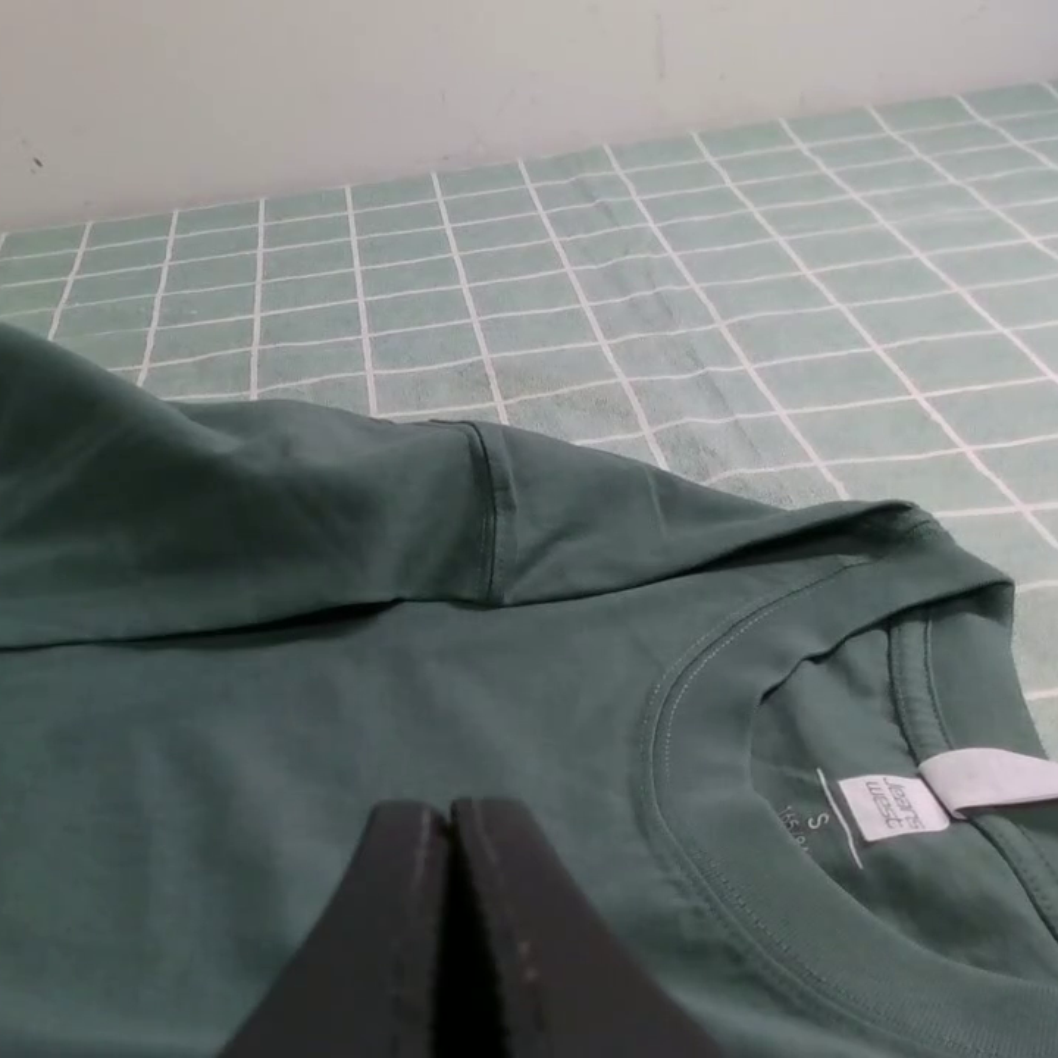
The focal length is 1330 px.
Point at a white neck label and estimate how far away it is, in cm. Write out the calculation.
Position in the image: (907, 804)
Edges: (849, 812), (934, 797)
Span in pixels = √((934 - 849)² + (812 - 797)²) = 86 px
Actual span ≈ 2.0 cm
Depth = focal length · actual span / span in pixels = 1330 · 2.0 / 86 = 30.9 cm
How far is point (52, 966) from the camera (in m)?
0.310
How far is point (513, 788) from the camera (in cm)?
34.0
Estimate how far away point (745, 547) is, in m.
0.409
